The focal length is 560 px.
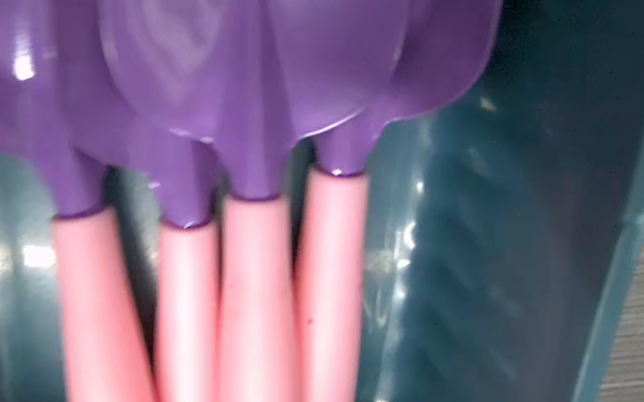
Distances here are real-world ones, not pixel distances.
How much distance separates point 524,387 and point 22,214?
14.0 cm

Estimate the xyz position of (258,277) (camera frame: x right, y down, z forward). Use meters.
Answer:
(-0.017, 0.017, 0.144)

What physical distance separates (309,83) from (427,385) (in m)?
0.11

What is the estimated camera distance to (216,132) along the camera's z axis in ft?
0.41

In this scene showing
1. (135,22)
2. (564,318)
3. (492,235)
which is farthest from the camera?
(492,235)

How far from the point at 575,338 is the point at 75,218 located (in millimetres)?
117

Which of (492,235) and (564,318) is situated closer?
(564,318)

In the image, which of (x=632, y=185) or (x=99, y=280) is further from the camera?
(x=99, y=280)

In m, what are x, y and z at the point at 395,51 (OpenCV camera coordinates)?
(0.015, -0.031, 0.124)

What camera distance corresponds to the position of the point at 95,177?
13.6 cm

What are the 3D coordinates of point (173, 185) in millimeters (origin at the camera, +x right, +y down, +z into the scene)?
(-38, -4, 137)

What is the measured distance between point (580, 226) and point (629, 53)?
0.111 ft

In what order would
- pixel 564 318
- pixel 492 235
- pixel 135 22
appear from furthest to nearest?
pixel 492 235 → pixel 564 318 → pixel 135 22

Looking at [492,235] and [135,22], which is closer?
[135,22]

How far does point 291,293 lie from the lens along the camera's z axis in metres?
0.15

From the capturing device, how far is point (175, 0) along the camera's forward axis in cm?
11.0

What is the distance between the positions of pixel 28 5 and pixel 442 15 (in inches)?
3.56

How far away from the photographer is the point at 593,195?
4.83 inches

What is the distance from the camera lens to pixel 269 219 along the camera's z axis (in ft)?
0.46

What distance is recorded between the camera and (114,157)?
13.1 cm

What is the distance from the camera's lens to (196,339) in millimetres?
155

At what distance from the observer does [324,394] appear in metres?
0.17

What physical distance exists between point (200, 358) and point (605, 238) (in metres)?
0.10
